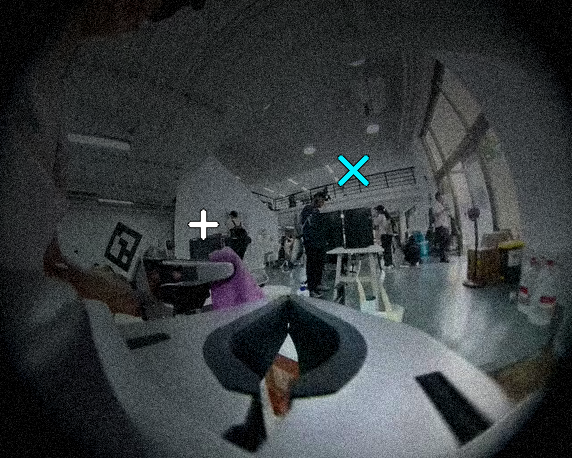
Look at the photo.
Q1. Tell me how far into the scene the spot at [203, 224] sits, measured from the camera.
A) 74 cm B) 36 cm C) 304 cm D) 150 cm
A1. C) 304 cm

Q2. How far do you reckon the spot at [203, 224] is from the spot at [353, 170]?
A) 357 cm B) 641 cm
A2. B) 641 cm

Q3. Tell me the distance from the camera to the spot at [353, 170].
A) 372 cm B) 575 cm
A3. B) 575 cm

